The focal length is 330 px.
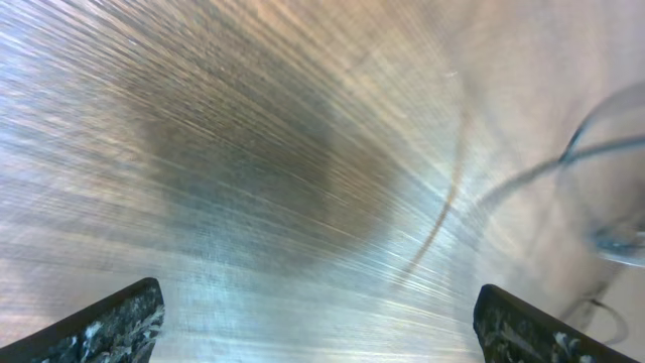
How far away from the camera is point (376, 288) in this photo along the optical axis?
216 mm

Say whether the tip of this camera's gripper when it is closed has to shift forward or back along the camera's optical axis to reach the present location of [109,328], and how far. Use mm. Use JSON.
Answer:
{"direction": "back", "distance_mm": 23}

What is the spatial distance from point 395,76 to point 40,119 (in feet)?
0.411

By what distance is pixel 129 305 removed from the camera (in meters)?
0.079

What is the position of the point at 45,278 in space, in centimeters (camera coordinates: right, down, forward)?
(-9.1, 3.2, 10.6)

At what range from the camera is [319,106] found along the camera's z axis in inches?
5.14

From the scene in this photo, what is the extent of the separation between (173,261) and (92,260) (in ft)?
0.088

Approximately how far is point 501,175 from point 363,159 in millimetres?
137

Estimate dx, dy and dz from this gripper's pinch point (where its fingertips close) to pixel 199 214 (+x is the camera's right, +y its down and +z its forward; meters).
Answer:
(-0.046, -0.022, 0.029)

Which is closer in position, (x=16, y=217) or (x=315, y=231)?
(x=16, y=217)

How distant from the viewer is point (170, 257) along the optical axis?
0.414 feet

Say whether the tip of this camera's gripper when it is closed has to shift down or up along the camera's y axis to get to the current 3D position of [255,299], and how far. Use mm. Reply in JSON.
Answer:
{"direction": "down", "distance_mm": 24}

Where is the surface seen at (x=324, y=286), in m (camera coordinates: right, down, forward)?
(0.000, 0.059, 0.186)

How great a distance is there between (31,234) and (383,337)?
23.3 centimetres

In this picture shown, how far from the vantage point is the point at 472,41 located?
159 millimetres

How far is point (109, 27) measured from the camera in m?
0.086

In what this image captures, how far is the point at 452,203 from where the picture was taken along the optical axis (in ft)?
0.712

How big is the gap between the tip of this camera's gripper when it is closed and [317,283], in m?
0.089

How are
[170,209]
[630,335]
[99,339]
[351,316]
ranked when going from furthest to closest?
[630,335] > [351,316] > [170,209] > [99,339]

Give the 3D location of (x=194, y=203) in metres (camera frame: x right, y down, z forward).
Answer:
(-0.048, 0.008, 0.121)

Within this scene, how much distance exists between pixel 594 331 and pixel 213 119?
0.994 meters

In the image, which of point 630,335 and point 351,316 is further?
point 630,335

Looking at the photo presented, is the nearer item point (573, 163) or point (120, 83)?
point (120, 83)

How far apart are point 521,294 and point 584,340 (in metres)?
0.414

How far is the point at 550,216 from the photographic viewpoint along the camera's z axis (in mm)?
331

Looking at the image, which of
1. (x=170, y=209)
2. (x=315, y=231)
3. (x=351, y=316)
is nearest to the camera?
(x=170, y=209)

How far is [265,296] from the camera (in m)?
0.164
